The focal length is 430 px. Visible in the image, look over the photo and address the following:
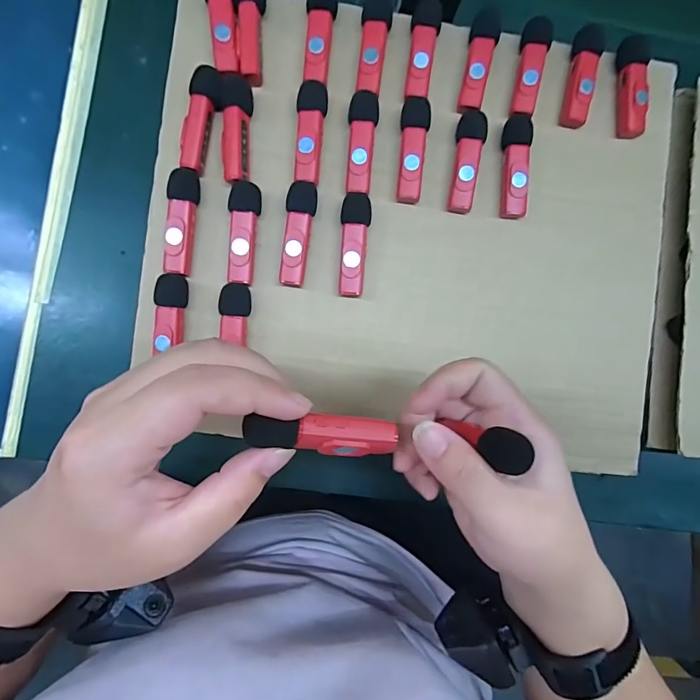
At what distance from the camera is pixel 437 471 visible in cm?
18.9

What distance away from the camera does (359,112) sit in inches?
11.03

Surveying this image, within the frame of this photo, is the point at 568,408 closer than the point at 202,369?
No

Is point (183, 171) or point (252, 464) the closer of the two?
point (252, 464)

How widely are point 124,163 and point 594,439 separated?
0.397 m

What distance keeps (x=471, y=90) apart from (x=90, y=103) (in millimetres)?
277

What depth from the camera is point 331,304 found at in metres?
0.290

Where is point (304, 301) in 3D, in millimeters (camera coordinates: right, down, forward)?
(-31, -32, 291)

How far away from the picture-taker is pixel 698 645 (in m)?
1.009

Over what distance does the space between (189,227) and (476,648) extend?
296mm

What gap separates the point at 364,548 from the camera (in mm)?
380

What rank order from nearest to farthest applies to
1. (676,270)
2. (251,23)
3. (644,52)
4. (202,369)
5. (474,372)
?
(202,369)
(474,372)
(251,23)
(644,52)
(676,270)

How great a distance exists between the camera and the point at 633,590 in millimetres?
1101

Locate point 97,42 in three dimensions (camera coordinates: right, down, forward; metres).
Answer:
(-0.188, -0.229, 0.322)

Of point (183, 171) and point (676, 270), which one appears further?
point (676, 270)

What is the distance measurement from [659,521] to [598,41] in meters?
0.363

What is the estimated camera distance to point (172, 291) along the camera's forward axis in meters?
0.272

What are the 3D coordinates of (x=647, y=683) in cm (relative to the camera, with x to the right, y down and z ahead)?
(17.3, 19.4, 25.2)

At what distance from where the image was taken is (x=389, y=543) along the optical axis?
0.404 meters

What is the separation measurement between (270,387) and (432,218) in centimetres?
19.3

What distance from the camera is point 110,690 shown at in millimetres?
200

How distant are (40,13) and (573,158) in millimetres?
401

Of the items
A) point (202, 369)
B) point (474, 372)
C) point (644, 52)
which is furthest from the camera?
point (644, 52)
